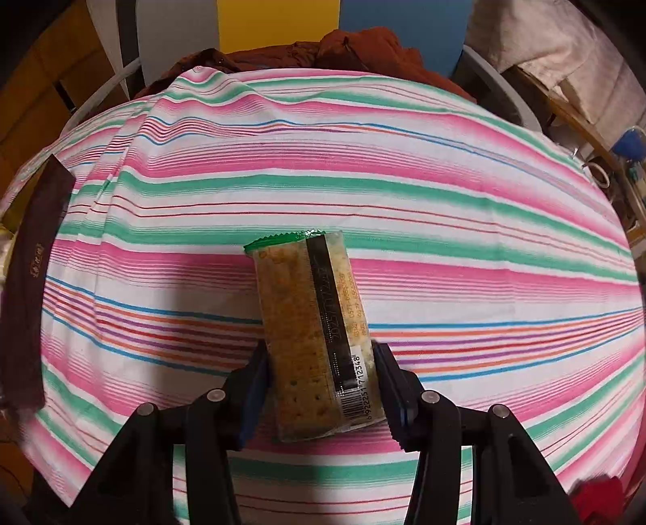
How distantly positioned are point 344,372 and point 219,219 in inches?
5.06

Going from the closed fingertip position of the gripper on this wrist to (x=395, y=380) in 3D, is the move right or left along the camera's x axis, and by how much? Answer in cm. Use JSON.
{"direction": "right", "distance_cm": 2.6}

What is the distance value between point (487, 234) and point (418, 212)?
6.0 centimetres

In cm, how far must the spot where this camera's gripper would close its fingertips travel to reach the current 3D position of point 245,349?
4.3

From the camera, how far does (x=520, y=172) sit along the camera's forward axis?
186mm

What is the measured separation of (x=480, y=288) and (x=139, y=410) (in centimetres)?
19.4

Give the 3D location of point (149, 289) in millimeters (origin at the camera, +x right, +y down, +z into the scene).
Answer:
(-116, 4, 139)

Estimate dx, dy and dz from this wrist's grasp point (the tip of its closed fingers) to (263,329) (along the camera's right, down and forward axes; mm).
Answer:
(-34, -11, 4)

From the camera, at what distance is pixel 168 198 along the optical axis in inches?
6.50

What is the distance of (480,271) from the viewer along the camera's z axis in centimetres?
14.7

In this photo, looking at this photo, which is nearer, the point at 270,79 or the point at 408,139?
the point at 408,139

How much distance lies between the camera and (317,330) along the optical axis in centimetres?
10.1

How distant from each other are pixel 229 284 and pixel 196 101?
24.9 cm

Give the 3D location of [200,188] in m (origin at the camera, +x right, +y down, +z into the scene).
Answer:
(-0.094, -0.074, 0.167)

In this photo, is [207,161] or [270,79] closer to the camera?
[207,161]

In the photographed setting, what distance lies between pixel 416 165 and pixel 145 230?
0.222m

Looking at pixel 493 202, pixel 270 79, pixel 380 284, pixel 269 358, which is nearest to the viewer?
pixel 269 358

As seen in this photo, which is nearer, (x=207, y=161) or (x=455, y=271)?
(x=455, y=271)

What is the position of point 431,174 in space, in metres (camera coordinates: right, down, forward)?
(0.090, -0.089, 0.175)

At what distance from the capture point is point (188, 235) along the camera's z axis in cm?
15.4

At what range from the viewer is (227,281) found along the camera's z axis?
14.3 cm

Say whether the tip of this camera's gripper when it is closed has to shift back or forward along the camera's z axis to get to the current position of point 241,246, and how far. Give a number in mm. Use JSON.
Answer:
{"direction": "forward", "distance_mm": 22}

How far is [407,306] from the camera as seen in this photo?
13.9 cm

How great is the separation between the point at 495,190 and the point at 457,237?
84mm

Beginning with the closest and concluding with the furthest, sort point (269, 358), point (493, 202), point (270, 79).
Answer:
point (269, 358), point (493, 202), point (270, 79)

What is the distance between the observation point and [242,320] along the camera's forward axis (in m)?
0.135

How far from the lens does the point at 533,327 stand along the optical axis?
13.4 centimetres
